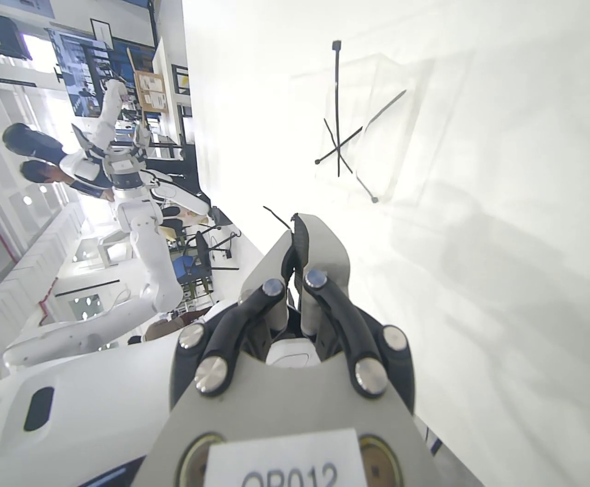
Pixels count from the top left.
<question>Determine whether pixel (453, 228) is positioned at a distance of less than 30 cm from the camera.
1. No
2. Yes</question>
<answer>2</answer>
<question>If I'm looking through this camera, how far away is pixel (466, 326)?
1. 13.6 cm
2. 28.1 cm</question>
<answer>1</answer>
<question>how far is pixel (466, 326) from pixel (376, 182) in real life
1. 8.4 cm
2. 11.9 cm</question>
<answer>2</answer>
